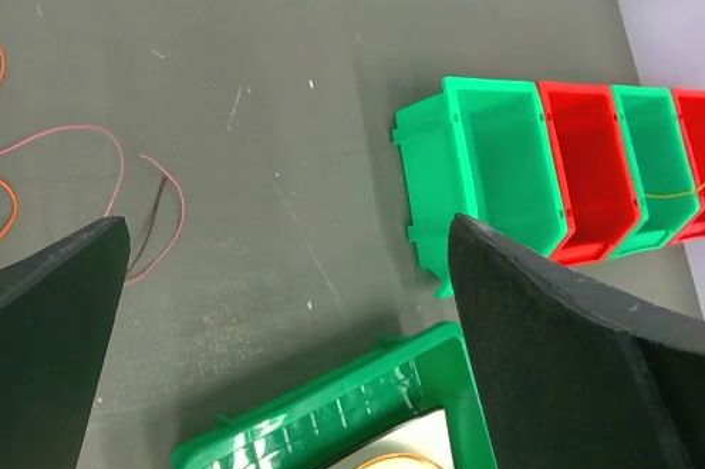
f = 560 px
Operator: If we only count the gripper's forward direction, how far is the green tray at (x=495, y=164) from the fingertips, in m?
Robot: 0.268
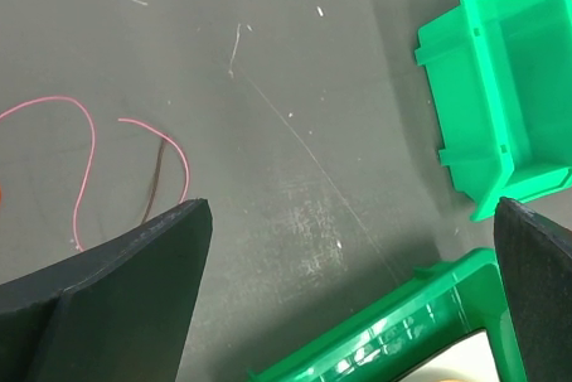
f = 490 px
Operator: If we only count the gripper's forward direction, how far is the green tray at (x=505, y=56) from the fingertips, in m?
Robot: 0.295
